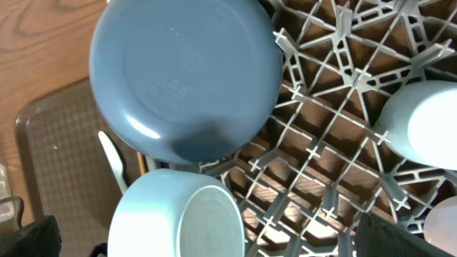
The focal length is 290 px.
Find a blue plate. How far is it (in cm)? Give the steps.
Position in the image: (186, 55)
Edge pixels: (90, 70), (281, 70)
Apparent span = 281 - 90 = 191 px
Actual span: about 17.5 cm
Depth = focal length * actual span / apparent span = 290 * 17.5 / 191 = 26.6 cm
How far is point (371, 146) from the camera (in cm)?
29.4
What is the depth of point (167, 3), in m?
0.249
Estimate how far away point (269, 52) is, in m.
0.264
